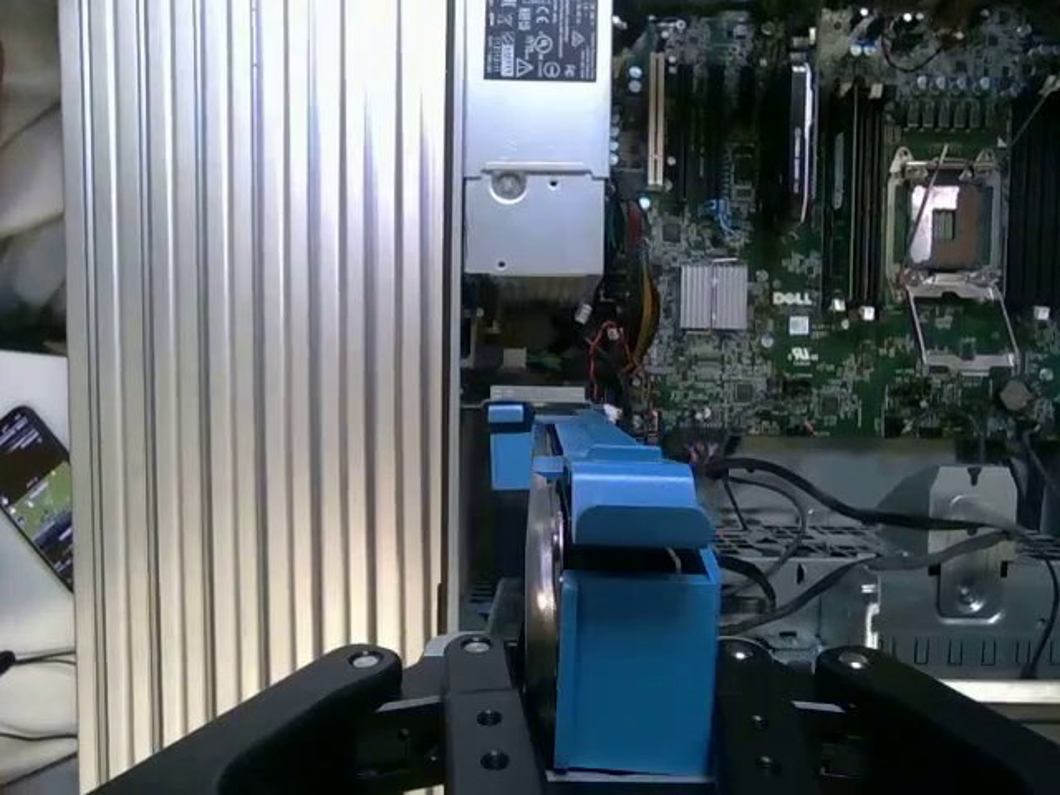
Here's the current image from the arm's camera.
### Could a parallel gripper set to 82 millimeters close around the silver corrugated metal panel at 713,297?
Yes

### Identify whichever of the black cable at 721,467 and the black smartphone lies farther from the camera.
black smartphone

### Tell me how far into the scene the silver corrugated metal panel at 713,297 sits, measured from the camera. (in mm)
434

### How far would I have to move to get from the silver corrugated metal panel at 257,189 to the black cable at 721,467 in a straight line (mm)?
374

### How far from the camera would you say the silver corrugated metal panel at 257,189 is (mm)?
457

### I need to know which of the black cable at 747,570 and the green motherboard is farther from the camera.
green motherboard

